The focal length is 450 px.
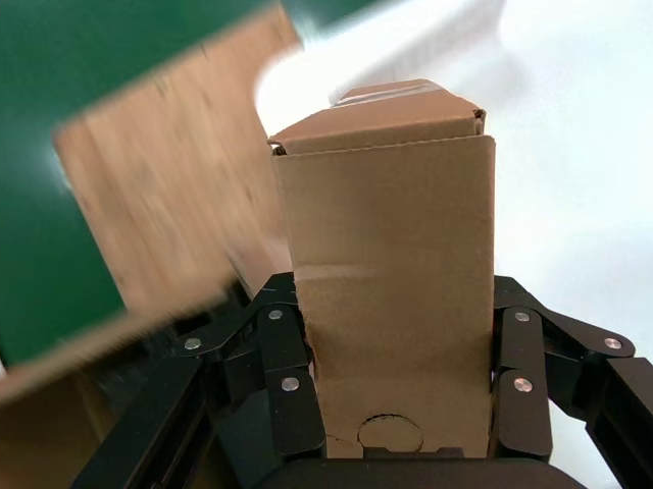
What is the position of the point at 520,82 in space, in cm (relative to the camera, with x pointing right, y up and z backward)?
(22.9, 19.2, -51.1)

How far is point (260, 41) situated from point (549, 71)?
0.359m

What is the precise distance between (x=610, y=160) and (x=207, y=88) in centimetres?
50.2

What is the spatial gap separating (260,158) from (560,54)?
0.382m

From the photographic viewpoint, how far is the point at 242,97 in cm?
58.3

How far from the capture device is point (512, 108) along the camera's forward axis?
1.675 ft

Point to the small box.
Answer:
(389,255)

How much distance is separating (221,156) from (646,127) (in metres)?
0.507

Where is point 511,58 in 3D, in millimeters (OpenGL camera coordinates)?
(219, 220, -512)

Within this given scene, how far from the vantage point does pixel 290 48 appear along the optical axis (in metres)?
0.571

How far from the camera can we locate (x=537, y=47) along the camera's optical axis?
1.664 feet

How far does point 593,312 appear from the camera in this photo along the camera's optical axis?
0.483m

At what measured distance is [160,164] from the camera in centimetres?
60.0

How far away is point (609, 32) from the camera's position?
0.491 meters

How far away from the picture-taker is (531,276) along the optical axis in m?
0.502
